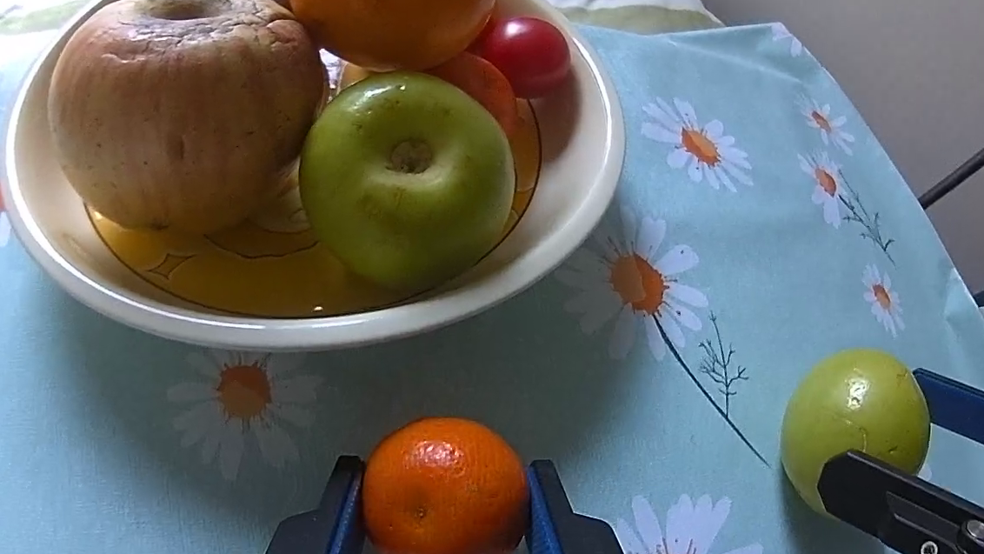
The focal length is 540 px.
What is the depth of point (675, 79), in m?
0.238
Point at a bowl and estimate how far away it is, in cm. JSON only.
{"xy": [259, 284], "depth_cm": 13.6}
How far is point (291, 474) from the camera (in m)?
0.125
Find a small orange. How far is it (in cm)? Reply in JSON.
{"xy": [442, 485], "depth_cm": 9.9}
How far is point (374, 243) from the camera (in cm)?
10.9
